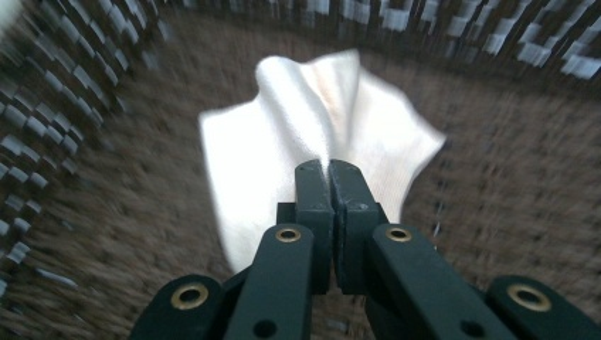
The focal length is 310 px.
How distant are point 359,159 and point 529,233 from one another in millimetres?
86

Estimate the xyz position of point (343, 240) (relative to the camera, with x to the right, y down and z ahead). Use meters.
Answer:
(0.012, 0.018, 0.081)

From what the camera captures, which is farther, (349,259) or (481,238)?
(481,238)

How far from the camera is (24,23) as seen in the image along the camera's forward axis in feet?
0.390

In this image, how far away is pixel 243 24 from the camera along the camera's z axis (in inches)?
7.60

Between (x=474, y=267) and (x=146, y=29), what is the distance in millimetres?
217

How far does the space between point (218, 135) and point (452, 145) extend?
120mm

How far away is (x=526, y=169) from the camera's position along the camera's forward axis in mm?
152

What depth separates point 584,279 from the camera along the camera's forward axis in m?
0.134

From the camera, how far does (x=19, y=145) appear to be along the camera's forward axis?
12.8 centimetres

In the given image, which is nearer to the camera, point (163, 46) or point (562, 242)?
point (562, 242)

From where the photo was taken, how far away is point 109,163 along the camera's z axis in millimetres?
162

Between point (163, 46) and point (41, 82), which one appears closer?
point (41, 82)

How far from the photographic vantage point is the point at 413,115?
0.161 m

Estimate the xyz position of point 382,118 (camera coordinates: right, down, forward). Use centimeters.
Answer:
(4.2, -2.6, 15.6)

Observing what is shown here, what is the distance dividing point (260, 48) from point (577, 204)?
18.4 cm

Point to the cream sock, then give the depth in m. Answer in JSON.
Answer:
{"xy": [298, 128], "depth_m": 0.129}

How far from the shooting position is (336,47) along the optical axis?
0.605 ft
